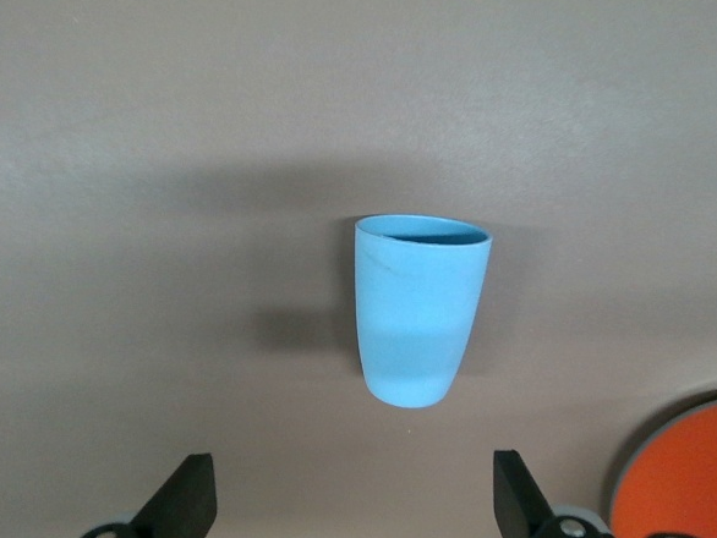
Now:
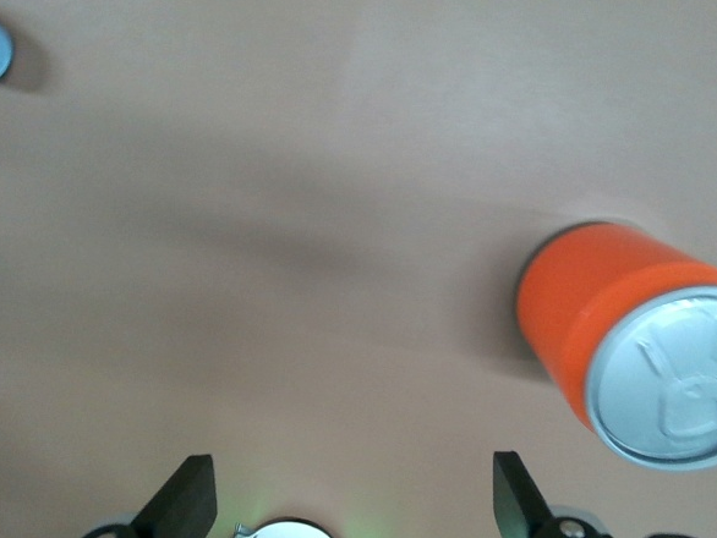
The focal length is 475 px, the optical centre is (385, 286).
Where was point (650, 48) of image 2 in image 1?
[705, 131]
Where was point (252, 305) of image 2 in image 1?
out of view
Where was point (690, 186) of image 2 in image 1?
out of view
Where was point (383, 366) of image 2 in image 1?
out of view
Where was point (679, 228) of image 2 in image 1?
out of view
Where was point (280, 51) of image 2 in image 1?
[144, 306]
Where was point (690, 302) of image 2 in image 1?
out of view
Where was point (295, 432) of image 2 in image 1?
out of view
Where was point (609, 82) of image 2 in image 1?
[654, 200]
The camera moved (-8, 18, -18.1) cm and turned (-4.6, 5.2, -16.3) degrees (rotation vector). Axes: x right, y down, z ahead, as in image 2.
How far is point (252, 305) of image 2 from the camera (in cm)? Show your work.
In image 1: out of view, so can't triangulate
Depth by eye ≈ 58.2 cm
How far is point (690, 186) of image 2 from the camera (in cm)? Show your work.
In image 1: out of view, so can't triangulate
Depth by eye ≈ 52.1 cm
